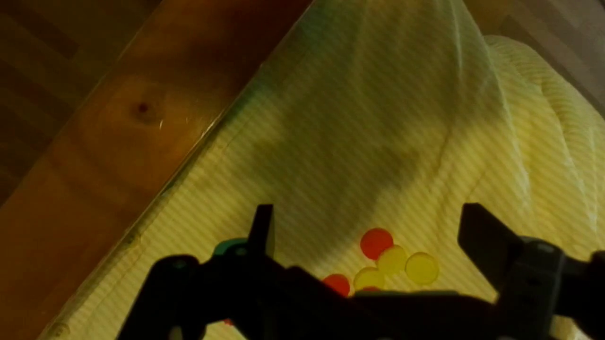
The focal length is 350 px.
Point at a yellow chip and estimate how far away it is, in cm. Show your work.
Pixel: (421, 266)
Edges: (415, 282), (430, 255)
Size in the image = √((430 − 415)² + (282 − 255)²) = 31 px
True size ≈ 3.1 cm
Depth = focal length × true size ÷ size in the image = 350 × 3.1 ÷ 31 = 35.0 cm
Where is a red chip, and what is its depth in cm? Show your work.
Pixel: (376, 240)
Edges: (363, 253), (387, 231)
Size in the image = √((387 − 363)² + (253 − 231)²) = 33 px
True size ≈ 3.1 cm
Depth = focal length × true size ÷ size in the image = 350 × 3.1 ÷ 33 = 32.9 cm
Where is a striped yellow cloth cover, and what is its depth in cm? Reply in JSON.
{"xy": [404, 117], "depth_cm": 30.5}
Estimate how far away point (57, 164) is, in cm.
19.6
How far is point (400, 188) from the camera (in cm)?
31.8
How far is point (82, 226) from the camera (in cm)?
20.3
